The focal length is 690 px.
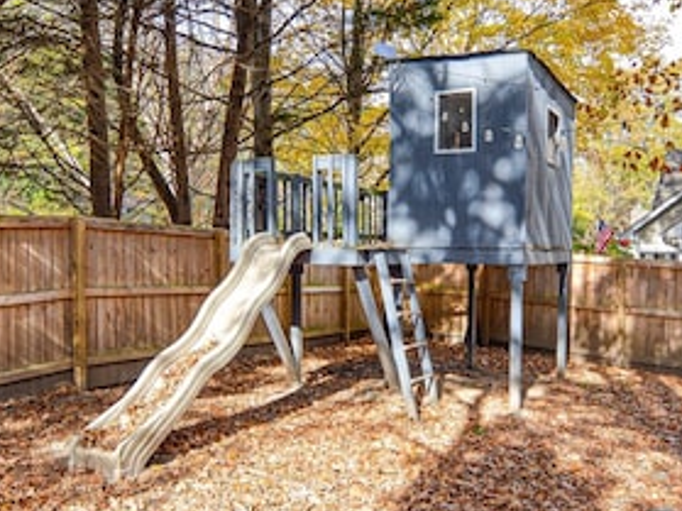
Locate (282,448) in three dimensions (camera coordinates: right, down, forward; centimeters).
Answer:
(-48, 163, 586)

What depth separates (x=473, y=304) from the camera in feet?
32.7

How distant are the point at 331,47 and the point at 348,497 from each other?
1020cm

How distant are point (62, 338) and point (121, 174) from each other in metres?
4.56

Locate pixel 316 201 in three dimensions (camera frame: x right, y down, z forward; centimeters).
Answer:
(-26, -59, 763)

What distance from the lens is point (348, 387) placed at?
8235 millimetres

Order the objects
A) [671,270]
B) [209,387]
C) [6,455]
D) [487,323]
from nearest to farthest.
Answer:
[6,455] → [209,387] → [671,270] → [487,323]

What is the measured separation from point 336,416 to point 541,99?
438 centimetres

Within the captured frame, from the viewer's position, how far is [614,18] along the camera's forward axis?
12.9m

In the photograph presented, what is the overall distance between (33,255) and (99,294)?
927mm

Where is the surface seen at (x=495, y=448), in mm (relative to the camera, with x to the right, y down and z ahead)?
(1368, 1704, 6037)

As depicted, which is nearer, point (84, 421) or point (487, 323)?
point (84, 421)

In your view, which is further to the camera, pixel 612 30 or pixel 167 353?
pixel 612 30

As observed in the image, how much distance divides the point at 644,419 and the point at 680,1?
5283 mm

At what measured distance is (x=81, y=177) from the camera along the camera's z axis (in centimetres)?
1406

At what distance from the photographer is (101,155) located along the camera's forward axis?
10600mm

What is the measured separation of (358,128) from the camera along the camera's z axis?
523 inches

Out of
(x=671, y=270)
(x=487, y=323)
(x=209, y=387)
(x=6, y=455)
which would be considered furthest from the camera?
(x=487, y=323)

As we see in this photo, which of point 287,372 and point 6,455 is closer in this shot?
point 6,455

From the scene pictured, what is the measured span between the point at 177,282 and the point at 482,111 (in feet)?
14.6

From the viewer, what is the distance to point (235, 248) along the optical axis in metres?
7.53

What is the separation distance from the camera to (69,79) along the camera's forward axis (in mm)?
10918

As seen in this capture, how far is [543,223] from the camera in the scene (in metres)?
8.42
